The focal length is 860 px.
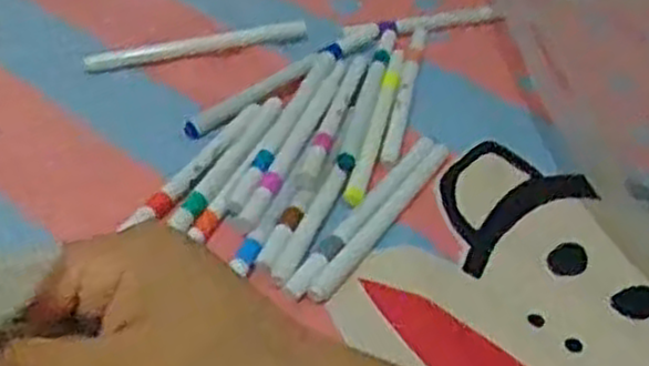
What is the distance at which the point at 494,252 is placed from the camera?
389 millimetres

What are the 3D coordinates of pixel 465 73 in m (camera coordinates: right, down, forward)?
(0.081, -0.062, 0.490)

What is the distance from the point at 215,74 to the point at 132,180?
0.09 m

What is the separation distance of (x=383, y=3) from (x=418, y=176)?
0.626 ft

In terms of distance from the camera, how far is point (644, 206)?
39.5 cm

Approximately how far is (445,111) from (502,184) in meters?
0.06

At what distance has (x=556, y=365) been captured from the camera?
0.35 metres

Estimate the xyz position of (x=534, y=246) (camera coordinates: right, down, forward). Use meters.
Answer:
(0.098, 0.030, 0.393)

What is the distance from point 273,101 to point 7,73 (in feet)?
0.51

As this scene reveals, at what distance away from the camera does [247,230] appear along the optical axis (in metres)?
0.39

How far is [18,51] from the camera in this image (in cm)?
51.3

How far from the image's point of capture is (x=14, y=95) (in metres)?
0.48

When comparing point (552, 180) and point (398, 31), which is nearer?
point (552, 180)

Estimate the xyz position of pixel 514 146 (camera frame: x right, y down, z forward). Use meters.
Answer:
(0.099, -0.019, 0.444)

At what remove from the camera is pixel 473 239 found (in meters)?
0.40

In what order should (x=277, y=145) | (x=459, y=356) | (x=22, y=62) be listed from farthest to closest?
(x=22, y=62), (x=277, y=145), (x=459, y=356)

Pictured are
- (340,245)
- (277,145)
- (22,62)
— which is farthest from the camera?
(22,62)

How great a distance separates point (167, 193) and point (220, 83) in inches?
3.66

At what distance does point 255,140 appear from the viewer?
439 mm

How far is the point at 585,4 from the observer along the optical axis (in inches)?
21.37

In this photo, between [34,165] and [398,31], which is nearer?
[34,165]

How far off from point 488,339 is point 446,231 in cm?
6.4

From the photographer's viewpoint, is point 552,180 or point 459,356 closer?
point 459,356
